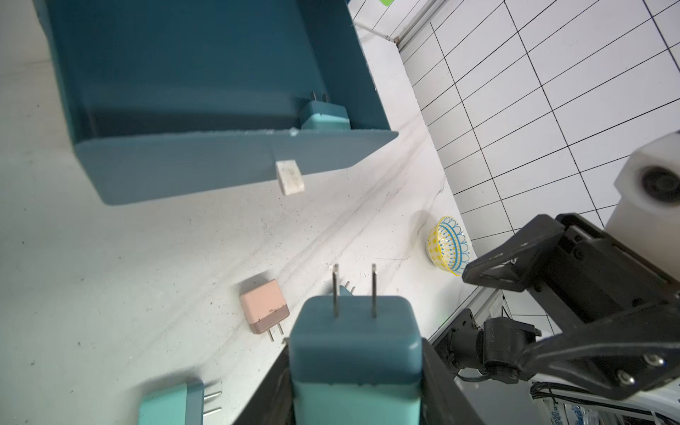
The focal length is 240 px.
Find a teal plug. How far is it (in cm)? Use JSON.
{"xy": [355, 353], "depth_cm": 6.9}
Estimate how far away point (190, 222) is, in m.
0.271
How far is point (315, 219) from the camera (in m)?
0.376
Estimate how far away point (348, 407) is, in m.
0.072
